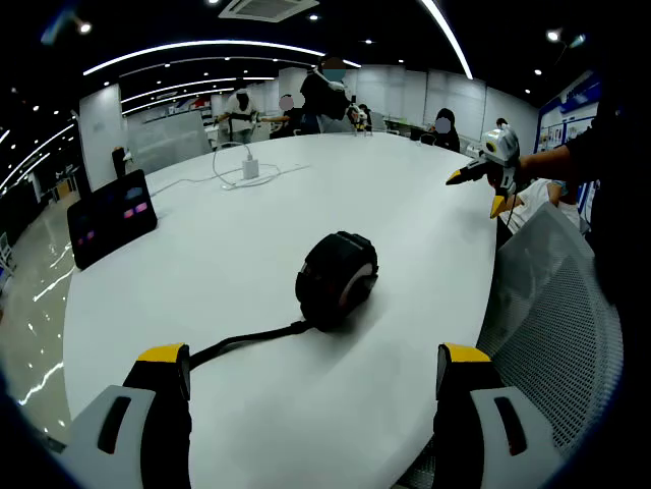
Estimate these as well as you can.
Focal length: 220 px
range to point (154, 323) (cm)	19.5
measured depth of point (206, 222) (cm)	38.4
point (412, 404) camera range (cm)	14.7
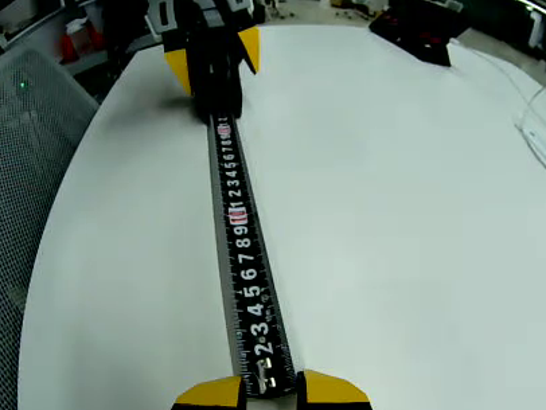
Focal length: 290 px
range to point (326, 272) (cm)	15.9
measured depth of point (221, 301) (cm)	14.8
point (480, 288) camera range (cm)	14.7
